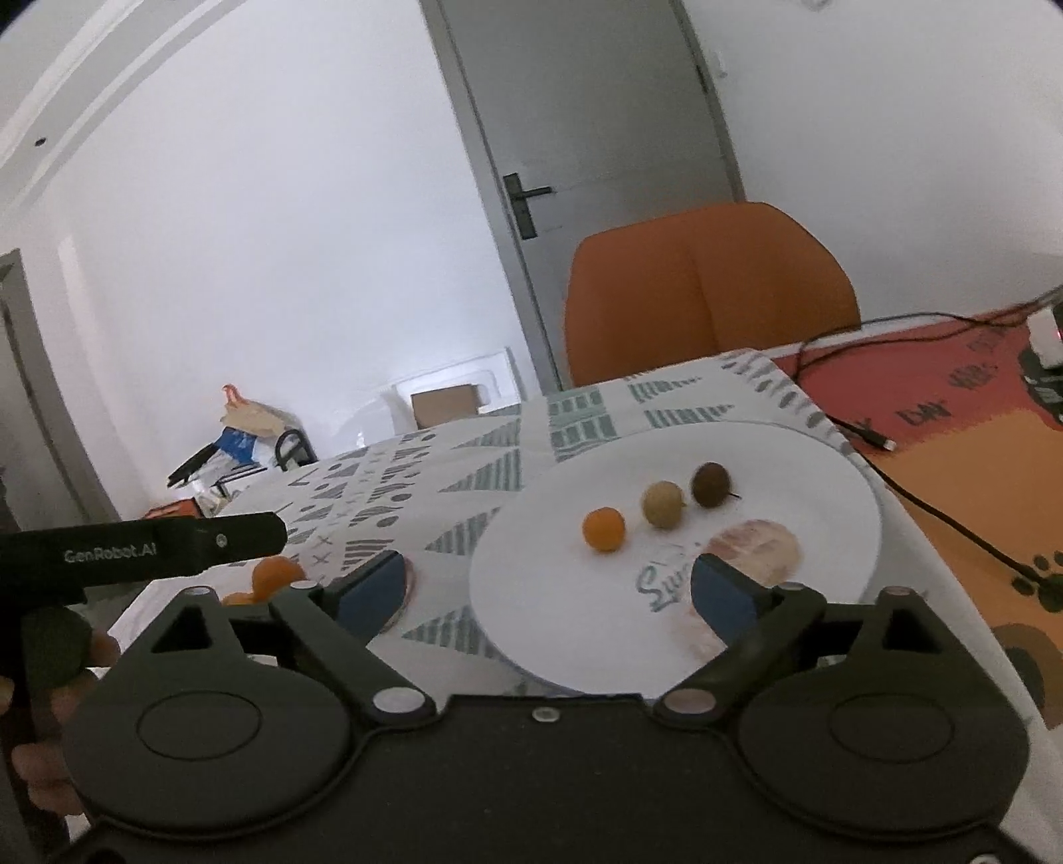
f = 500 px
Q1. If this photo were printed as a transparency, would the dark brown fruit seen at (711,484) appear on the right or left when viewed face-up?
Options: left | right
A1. right

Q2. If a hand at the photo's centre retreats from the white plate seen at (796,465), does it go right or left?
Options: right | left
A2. left

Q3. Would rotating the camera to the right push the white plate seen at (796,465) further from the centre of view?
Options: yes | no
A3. no

